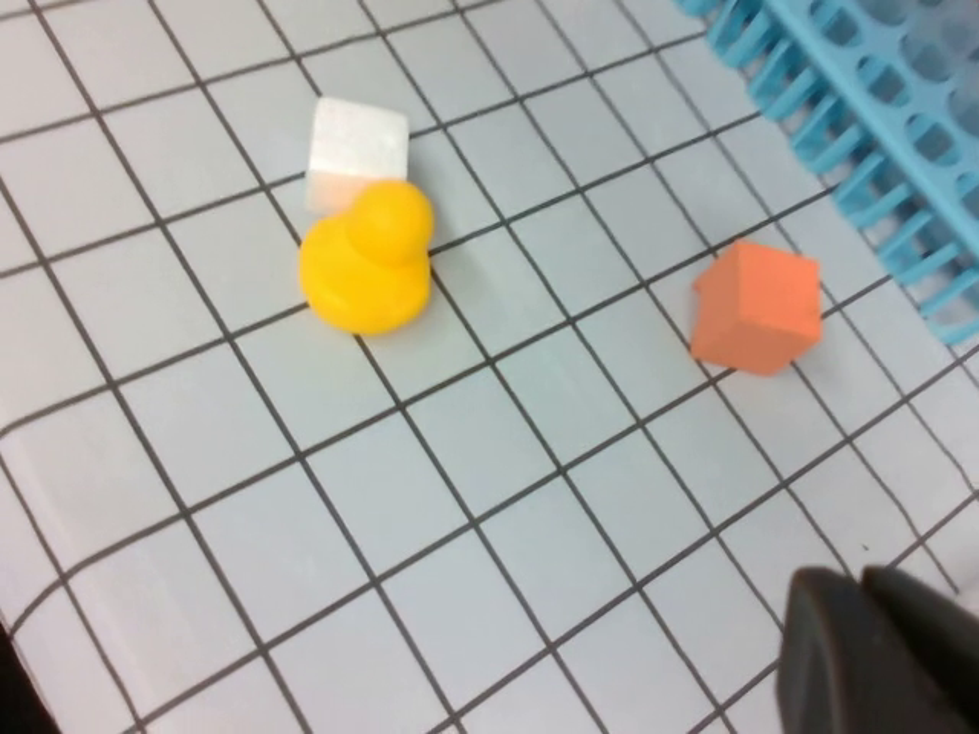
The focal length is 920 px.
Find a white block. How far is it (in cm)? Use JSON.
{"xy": [357, 147], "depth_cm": 32.7}
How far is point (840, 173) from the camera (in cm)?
42.6
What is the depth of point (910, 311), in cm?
40.9
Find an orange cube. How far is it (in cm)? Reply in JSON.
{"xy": [756, 305], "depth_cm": 34.0}
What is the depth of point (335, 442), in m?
0.312
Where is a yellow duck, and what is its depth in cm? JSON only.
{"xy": [367, 260], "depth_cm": 31.3}
